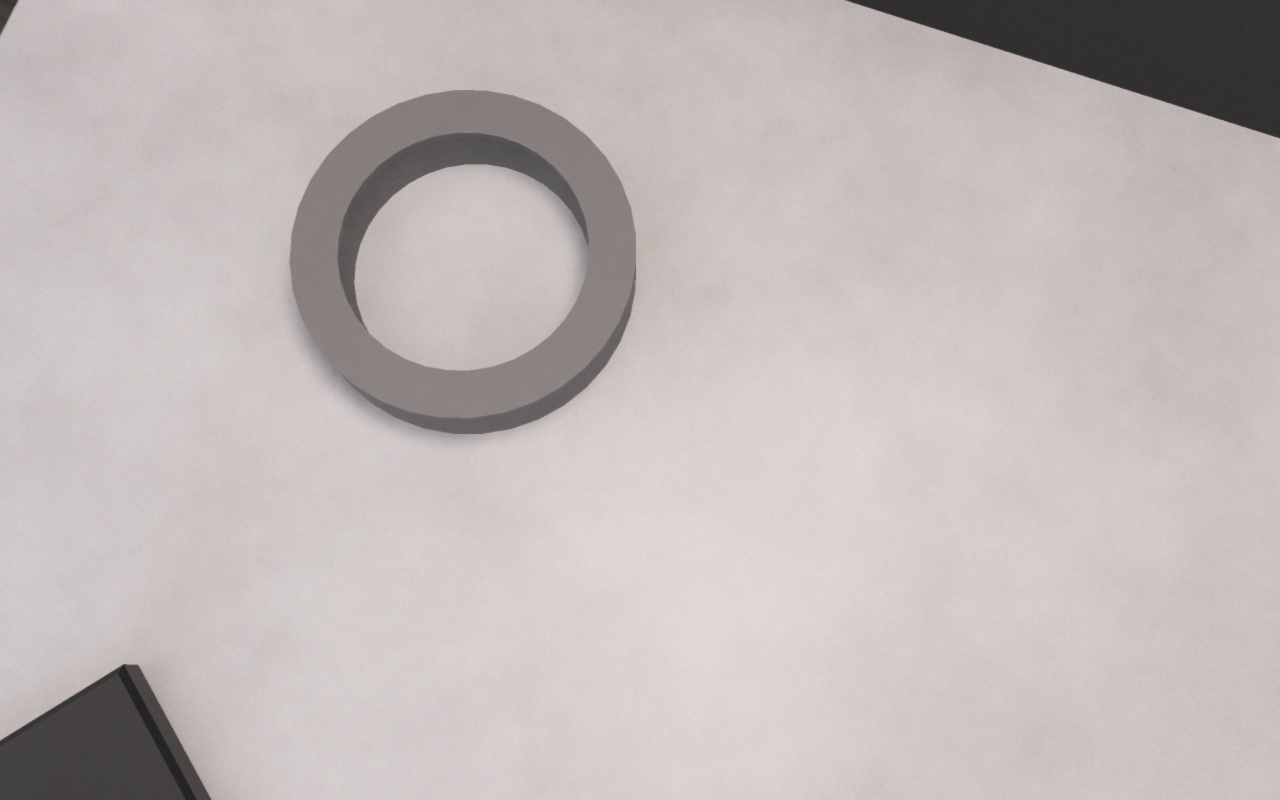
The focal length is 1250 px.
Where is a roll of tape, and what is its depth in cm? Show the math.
Pixel: (416, 154)
Edges: (290, 262), (635, 262)
Apparent size = 635 - 290 = 345 px
Actual size ~ 10.4 cm
Distance = focal length * actual size / apparent size = 1250 * 10.4 / 345 = 37.7 cm
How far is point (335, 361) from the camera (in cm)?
36.9
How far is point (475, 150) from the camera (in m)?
0.40
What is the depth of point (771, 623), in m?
0.38
